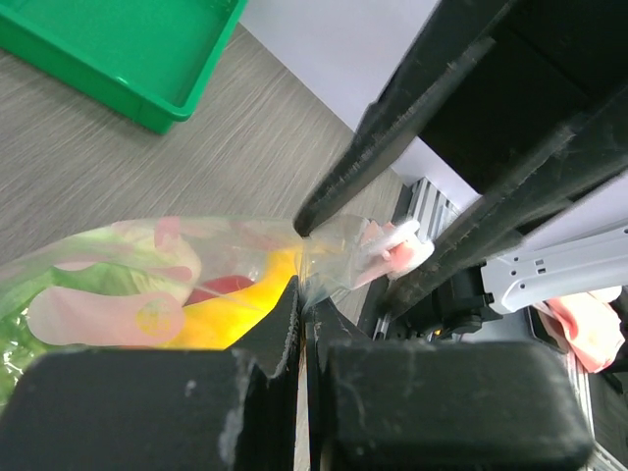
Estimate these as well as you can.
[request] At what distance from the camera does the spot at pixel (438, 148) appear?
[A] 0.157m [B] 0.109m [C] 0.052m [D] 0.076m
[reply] A
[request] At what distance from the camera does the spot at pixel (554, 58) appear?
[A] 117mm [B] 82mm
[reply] A
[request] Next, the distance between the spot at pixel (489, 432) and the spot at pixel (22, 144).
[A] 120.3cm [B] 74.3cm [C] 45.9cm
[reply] C
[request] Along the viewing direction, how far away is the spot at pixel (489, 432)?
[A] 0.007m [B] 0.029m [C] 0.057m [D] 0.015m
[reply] B
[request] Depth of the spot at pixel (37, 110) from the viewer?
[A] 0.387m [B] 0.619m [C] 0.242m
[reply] A
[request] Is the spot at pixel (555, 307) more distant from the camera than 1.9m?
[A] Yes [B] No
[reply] B
